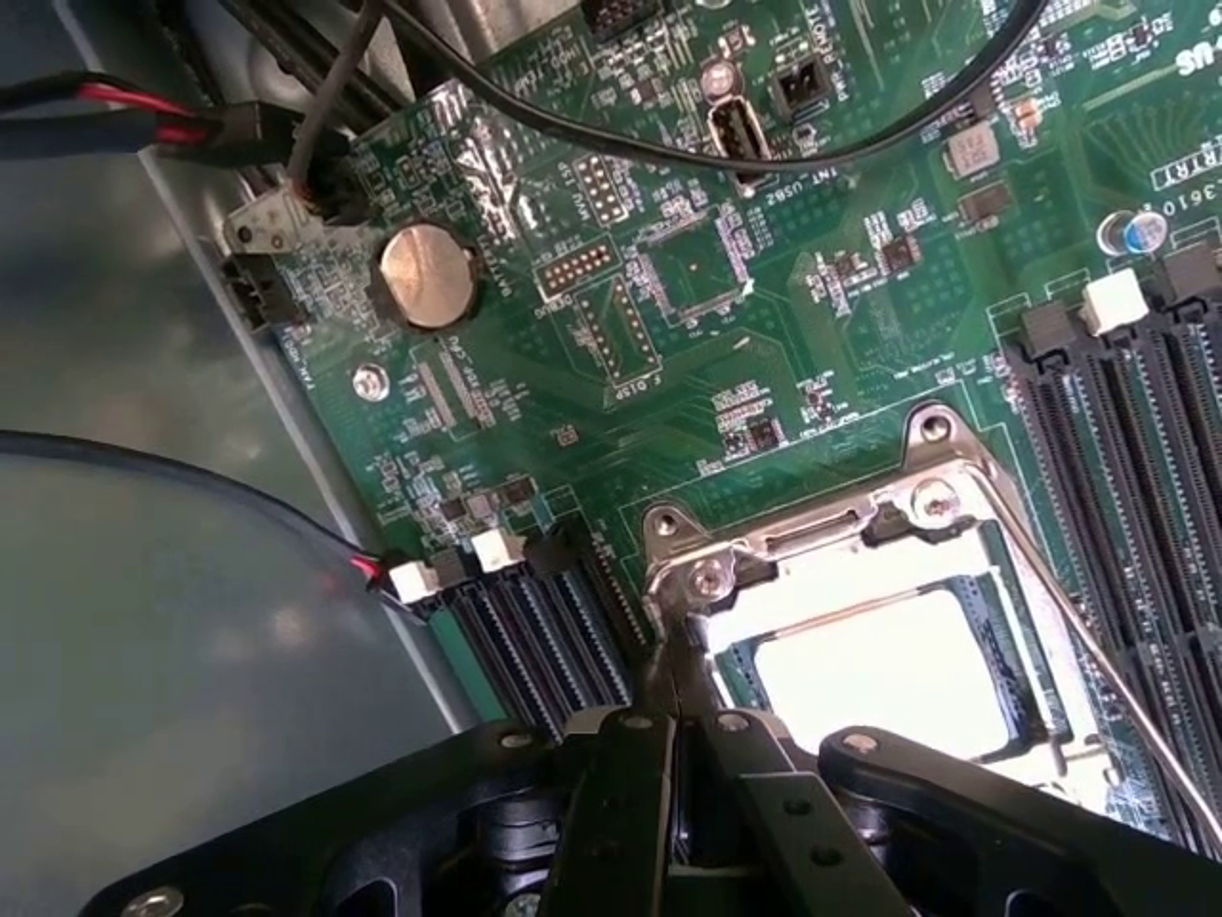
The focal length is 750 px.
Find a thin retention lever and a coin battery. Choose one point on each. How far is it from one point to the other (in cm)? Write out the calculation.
Thin retention lever: at (1106, 669), depth: about 14.4 cm
Coin battery: at (422, 276), depth: about 15.0 cm
Offset across the image: about 15.4 cm
Depth offset = 15.0 - 14.4 = 0.6 cm
Distance = sqrt(offset across the image^2 + depth offset^2) = sqrt(15.4^2 + 0.6^2) = 15.4 cm
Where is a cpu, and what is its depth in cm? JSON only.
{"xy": [884, 673], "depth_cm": 15.2}
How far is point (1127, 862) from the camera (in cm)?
7.6
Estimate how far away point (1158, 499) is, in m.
0.136
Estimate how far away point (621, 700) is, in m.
0.172
